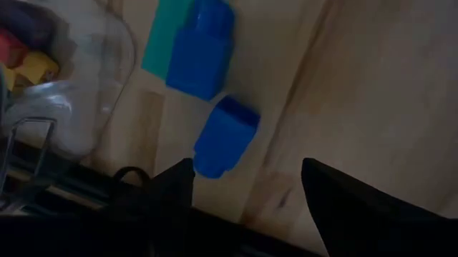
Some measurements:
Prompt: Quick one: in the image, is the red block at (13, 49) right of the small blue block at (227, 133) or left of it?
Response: Left

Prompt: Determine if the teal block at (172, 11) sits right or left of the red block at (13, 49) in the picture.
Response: Right

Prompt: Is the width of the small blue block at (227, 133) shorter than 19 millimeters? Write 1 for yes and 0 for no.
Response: 0

